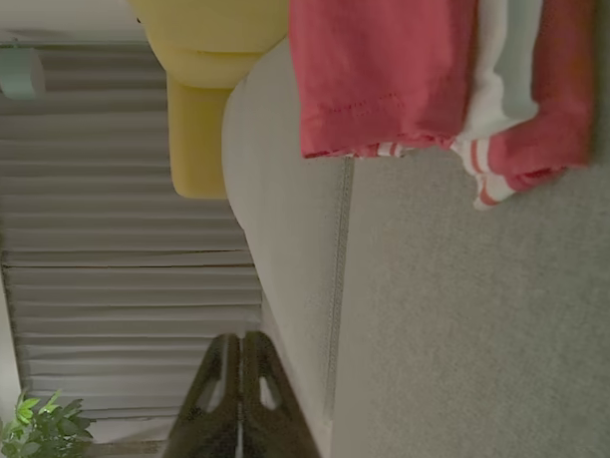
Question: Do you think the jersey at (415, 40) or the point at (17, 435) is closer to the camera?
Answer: The jersey at (415, 40)

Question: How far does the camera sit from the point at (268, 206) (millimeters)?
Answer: 850 mm

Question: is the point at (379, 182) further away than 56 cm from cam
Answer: No

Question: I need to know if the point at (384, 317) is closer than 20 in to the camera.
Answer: Yes

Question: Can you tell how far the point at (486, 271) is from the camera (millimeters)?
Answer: 198 mm

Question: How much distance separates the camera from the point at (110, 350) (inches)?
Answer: 146.0 in

